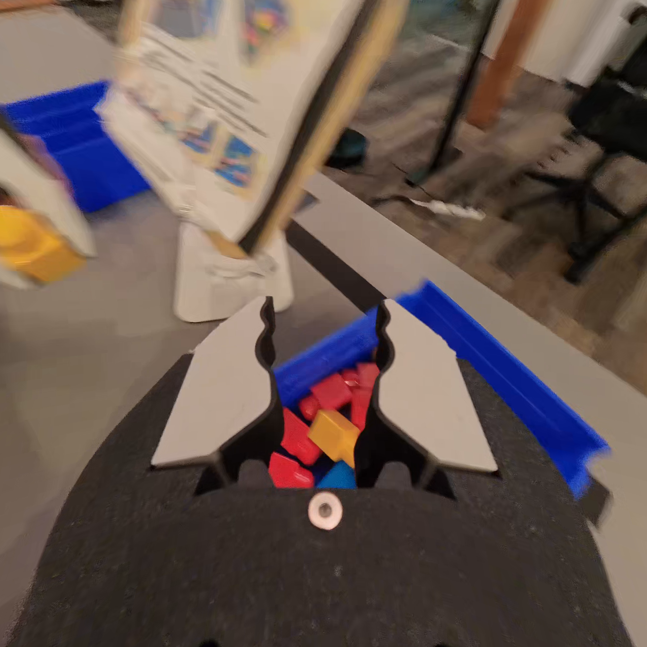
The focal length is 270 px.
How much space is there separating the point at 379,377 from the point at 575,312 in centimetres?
170.7

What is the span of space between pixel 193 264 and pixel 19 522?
0.348 metres

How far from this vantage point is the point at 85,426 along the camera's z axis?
1.031 ft

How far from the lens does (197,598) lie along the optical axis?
0.130 feet

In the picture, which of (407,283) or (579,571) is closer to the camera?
(579,571)

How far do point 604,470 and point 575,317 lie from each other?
1.333 metres

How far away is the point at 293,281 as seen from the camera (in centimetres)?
43.1

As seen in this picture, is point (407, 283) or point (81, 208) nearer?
point (407, 283)

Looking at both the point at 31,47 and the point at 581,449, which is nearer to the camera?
the point at 581,449

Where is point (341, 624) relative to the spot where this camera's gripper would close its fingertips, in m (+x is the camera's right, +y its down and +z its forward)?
(0.002, 0.052, -0.105)

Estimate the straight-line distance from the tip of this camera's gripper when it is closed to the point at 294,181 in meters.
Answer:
0.114

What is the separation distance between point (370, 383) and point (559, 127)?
3125mm

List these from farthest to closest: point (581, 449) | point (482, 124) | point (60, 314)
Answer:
point (482, 124), point (60, 314), point (581, 449)

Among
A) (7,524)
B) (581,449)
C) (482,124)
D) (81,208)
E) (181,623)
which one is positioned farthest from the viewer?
(482,124)

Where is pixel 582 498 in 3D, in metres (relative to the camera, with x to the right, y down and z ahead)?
(0.281, 0.190, 0.294)

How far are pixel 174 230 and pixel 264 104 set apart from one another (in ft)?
1.138

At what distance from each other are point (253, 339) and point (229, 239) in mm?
156

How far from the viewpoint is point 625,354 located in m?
1.201

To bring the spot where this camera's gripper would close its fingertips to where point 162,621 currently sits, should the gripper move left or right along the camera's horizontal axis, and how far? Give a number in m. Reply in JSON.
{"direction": "left", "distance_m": 0.023}

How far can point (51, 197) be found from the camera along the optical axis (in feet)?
0.645

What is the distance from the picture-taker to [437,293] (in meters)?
0.303

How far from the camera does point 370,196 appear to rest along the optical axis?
1.684 metres

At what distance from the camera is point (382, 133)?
206.2 centimetres

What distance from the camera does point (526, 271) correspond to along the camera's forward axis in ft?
4.679

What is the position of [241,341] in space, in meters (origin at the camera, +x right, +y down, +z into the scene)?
(-0.029, 0.006, 0.095)

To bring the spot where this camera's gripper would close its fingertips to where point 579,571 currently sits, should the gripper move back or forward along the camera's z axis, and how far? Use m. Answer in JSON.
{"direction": "back", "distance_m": 0.097}

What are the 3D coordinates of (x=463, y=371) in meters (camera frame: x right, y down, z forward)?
(0.044, 0.015, 0.085)
